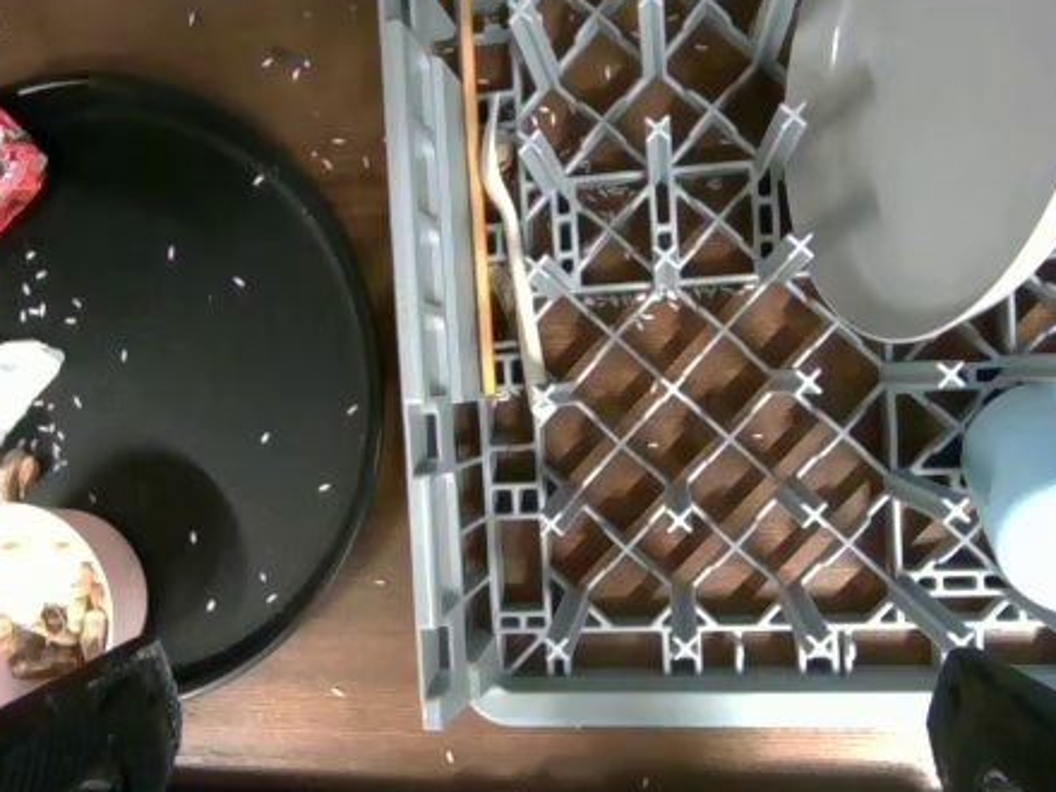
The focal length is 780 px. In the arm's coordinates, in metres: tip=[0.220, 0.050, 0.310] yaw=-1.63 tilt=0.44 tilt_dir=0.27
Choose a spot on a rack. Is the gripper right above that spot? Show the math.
Rack: pixel (430, 450)
Going straight down, the gripper lands at: (637, 458)
Offset right in the picture ~ -0.088 m
Offset up in the picture ~ 0.008 m
Picture right, in the arm's axes = (cos(yaw), sin(yaw)) = (cos(-1.63), sin(-1.63)) = (-0.059, -0.998)
Picture up, in the arm's axes = (-sin(yaw), cos(yaw)) = (0.998, -0.059)
Move = offset right * picture right + offset up * picture up = -0.088 * (-0.059, -0.998) + 0.008 * (0.998, -0.059) = (0.013, 0.087) m
New position = tip + move = (0.220, 0.050) + (0.013, 0.087) = (0.233, 0.137) m
Length of the move = sqrt(0.013**2 + 0.087**2) = 0.088 m
Lined up (within 0.02 m)? 0.088 >= 0.02, so no
